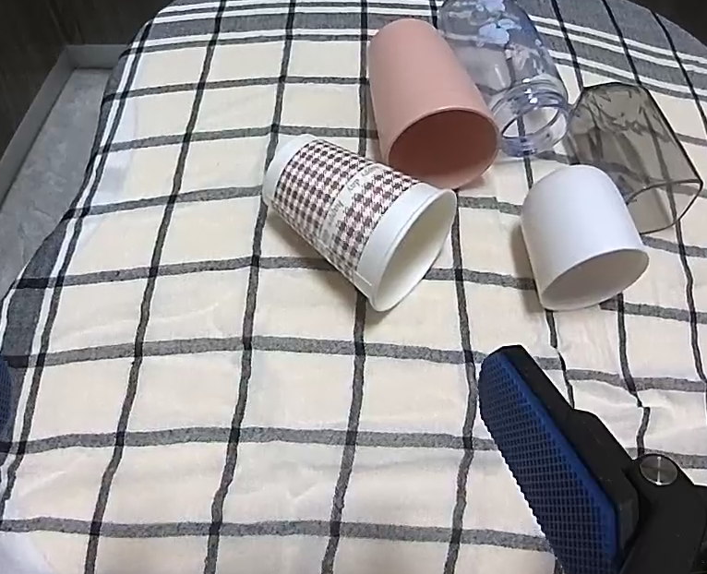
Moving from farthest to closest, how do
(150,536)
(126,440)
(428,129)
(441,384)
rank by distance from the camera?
(428,129) → (441,384) → (126,440) → (150,536)

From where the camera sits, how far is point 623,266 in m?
0.300

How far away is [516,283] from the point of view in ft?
1.127

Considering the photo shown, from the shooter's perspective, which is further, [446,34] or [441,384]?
[446,34]

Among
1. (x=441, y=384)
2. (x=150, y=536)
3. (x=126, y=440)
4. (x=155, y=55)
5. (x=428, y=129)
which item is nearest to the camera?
(x=150, y=536)

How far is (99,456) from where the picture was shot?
27.5 cm

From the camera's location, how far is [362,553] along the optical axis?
26.5cm

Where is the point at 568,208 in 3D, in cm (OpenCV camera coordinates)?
(12.1, -3.9, 30.0)

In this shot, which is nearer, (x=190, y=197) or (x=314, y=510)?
(x=314, y=510)

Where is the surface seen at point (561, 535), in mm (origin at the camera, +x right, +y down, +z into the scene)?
(35, 41, 82)

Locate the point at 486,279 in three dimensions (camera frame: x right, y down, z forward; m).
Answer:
(0.082, -0.003, 0.344)

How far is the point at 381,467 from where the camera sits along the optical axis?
0.939 feet

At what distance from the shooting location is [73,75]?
1.051m

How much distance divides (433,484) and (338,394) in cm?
7.2

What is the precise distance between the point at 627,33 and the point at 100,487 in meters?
0.563

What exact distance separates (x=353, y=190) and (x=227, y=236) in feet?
0.314

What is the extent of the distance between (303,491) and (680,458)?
0.223 meters

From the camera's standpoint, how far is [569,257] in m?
0.289

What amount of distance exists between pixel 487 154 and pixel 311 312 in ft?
0.491

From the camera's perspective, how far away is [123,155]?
0.368 meters

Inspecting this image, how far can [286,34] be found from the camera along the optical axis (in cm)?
43.7

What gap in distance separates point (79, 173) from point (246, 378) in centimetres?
82.5

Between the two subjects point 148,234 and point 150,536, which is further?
point 148,234
